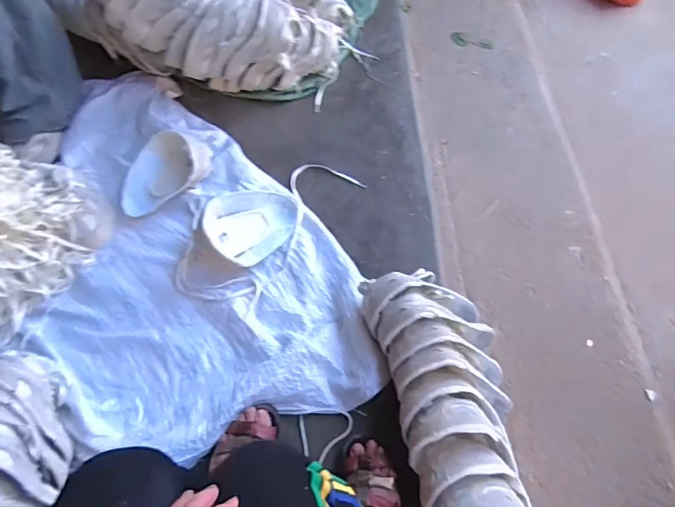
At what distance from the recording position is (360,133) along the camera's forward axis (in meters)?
1.13

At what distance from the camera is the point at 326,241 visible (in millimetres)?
990

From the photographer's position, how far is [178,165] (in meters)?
1.08

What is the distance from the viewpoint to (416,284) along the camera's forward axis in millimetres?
799

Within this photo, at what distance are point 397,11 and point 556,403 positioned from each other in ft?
3.96

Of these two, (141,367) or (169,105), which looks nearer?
(141,367)

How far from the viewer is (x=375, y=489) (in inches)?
29.11

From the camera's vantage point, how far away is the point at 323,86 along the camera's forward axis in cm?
120.6

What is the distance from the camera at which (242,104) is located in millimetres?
1231

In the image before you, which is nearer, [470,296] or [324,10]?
[470,296]

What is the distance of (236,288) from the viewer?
962mm

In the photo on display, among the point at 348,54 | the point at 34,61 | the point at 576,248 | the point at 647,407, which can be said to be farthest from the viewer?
the point at 348,54

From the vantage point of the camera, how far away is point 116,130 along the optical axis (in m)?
1.21

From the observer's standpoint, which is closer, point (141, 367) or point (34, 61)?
point (141, 367)

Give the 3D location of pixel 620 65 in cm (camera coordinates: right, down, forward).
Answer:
(84.0, -55.8, 117.4)

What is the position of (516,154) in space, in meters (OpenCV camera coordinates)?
(0.454, -0.250, 1.043)

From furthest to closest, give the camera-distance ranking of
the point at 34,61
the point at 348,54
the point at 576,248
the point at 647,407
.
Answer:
the point at 348,54, the point at 34,61, the point at 576,248, the point at 647,407

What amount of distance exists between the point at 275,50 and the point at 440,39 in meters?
0.55

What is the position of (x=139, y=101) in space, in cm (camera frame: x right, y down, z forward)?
(-54.3, -42.5, 123.7)

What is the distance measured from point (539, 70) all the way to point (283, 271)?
0.96m

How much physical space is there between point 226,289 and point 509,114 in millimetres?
861

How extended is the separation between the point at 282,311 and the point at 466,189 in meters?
0.53

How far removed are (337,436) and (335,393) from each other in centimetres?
7.4
